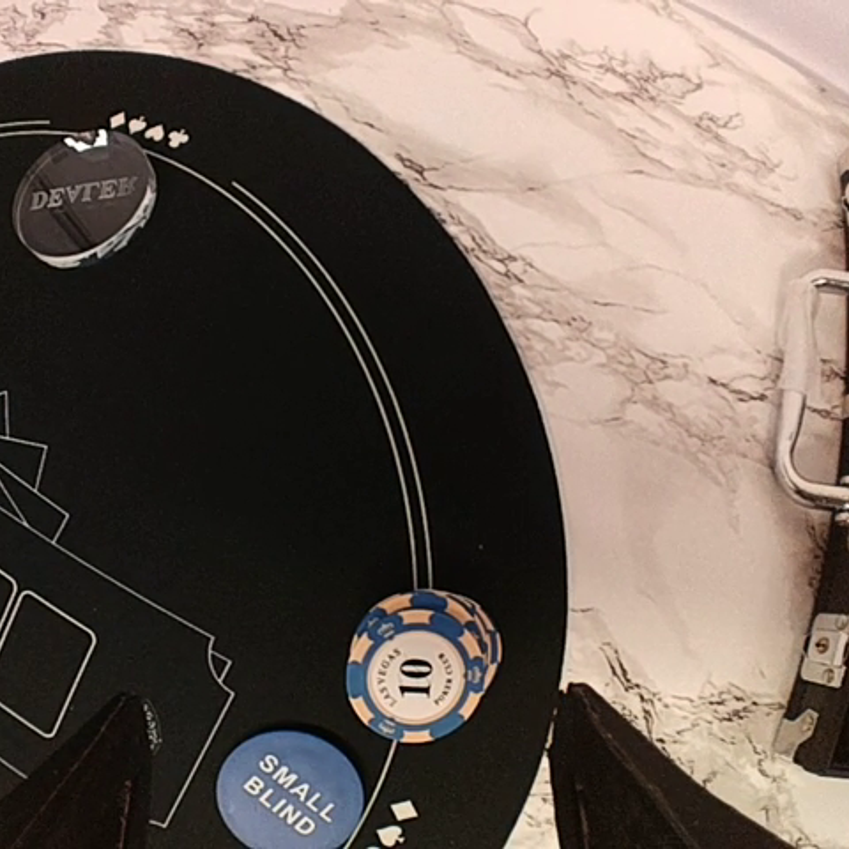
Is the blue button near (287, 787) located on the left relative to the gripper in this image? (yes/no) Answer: yes
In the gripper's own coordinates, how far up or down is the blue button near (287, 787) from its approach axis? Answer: 0.10 m down.
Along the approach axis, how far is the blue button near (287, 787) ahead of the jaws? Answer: About 0.04 m.
